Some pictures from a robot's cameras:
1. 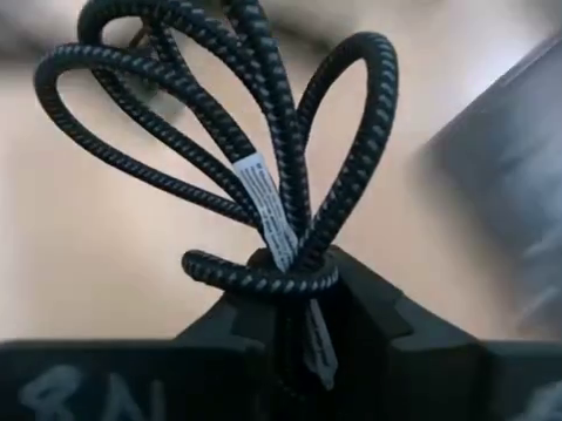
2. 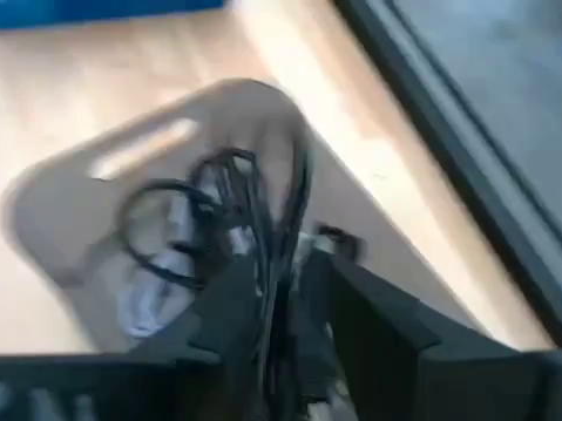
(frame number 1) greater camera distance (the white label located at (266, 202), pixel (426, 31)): Pixel (426, 31).
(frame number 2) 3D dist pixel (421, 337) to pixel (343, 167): 23.3 cm.
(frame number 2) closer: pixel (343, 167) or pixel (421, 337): Pixel (421, 337).
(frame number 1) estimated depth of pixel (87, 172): 17.5 cm.
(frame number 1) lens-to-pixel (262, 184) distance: 8.3 cm.
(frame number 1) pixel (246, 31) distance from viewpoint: 7.5 cm.
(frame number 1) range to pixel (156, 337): 16.0 cm.
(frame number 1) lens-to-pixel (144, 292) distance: 16.5 cm.
